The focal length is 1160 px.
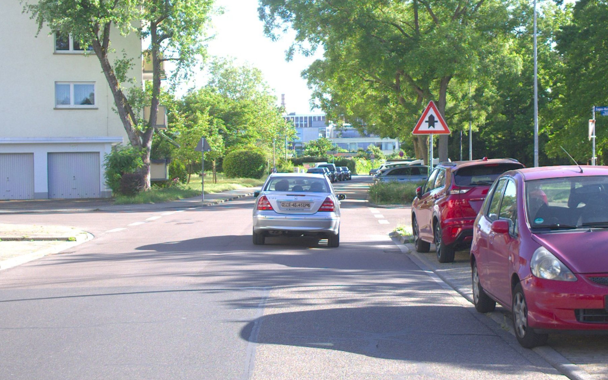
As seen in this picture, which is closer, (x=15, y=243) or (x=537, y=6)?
(x=15, y=243)

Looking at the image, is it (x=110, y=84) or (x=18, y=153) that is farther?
(x=110, y=84)

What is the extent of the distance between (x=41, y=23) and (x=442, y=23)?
67.9 ft

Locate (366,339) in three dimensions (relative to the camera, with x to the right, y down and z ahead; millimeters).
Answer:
(563, 1340, 10457)

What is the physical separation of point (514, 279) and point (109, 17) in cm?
4444

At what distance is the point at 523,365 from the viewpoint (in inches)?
366

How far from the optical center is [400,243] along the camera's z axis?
24.2m

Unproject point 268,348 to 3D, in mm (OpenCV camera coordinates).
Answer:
(-306, 1360, 9989)

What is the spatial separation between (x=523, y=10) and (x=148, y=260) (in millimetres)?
38123

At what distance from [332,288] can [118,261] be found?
19.8 ft

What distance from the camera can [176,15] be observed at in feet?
181

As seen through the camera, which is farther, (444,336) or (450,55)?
(450,55)

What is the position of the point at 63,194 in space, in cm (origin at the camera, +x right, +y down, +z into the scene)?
(-1101, 21, 5300)

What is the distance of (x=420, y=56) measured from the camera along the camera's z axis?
1863 inches

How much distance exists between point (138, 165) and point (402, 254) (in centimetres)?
3057

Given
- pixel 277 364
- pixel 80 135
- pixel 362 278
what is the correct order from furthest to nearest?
pixel 80 135
pixel 362 278
pixel 277 364

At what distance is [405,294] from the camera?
14.3 meters

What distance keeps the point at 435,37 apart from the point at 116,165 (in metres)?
15.9

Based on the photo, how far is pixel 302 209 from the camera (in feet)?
69.9

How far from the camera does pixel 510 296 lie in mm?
10844

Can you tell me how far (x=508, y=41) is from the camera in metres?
57.2

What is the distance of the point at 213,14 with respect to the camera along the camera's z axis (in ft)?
183

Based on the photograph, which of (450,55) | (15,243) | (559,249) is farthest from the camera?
(450,55)
